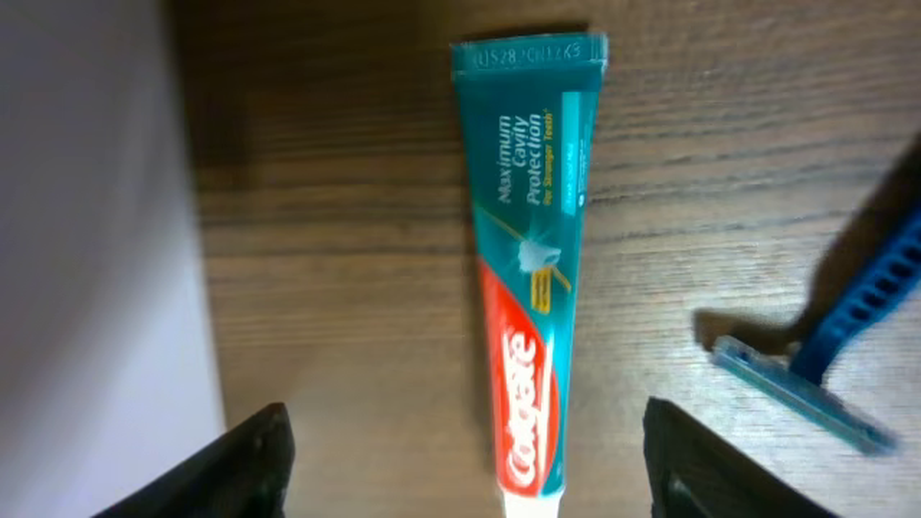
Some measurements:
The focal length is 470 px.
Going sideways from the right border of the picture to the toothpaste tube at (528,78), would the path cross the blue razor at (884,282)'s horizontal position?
Yes.
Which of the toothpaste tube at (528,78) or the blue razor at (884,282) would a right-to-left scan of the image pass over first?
The blue razor.
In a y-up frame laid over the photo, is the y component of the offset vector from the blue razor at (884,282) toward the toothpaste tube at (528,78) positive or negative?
Positive.
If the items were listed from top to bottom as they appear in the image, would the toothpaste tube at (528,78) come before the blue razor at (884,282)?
Yes.
